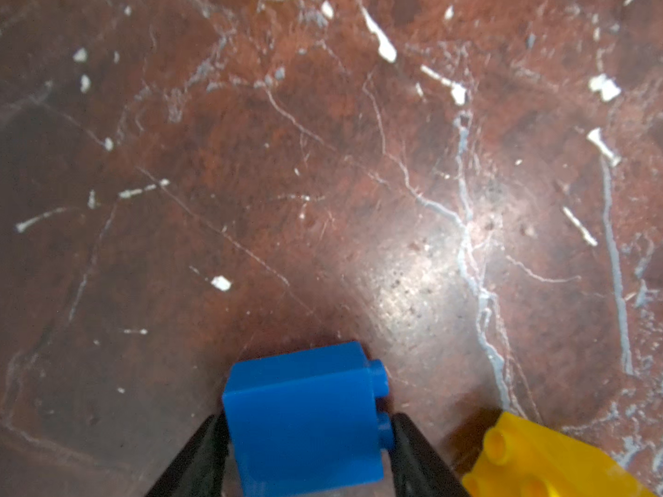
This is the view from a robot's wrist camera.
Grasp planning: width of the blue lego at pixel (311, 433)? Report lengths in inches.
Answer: About 1.5 in
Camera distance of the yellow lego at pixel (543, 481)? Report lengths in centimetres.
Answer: About 7.7 cm
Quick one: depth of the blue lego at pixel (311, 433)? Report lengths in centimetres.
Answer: About 8.3 cm
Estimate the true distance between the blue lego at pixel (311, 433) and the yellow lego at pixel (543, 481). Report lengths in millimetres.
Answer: About 58 mm
